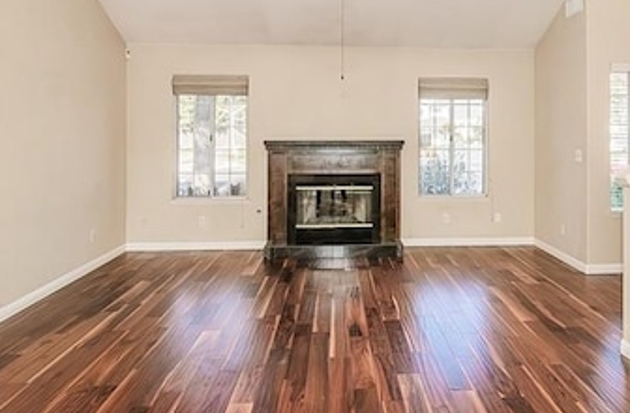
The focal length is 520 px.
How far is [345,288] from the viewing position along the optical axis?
198 inches

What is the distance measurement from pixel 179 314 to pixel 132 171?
9.83ft

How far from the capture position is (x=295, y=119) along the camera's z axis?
21.9 feet

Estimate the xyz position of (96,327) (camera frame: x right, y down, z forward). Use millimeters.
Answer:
(-1542, 838, 4149)

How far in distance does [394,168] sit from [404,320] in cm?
274

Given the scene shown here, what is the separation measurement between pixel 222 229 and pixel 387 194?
2.15 metres

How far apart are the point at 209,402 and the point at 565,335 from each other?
236 cm

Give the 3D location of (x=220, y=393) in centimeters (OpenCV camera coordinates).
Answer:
(-48, 97, 301)

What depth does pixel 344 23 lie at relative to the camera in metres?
5.98

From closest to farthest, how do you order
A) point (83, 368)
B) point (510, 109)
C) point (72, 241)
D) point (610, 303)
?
point (83, 368) → point (610, 303) → point (72, 241) → point (510, 109)

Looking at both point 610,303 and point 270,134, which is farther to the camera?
point 270,134

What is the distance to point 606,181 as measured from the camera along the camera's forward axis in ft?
16.4

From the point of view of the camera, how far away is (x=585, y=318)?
3.84 meters

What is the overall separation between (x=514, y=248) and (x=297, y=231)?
9.02ft

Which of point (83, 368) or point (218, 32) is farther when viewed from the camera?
point (218, 32)

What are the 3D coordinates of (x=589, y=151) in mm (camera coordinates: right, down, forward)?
(2845, -569, 4967)

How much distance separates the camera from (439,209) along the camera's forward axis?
6.67 meters

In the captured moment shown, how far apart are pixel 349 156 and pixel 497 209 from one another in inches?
82.1

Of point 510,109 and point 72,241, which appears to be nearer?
point 72,241

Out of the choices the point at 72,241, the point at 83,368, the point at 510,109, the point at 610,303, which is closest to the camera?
the point at 83,368

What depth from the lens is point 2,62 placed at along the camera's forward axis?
4169mm

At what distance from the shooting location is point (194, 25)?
20.2 feet

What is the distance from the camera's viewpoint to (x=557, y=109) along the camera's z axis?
18.4 feet
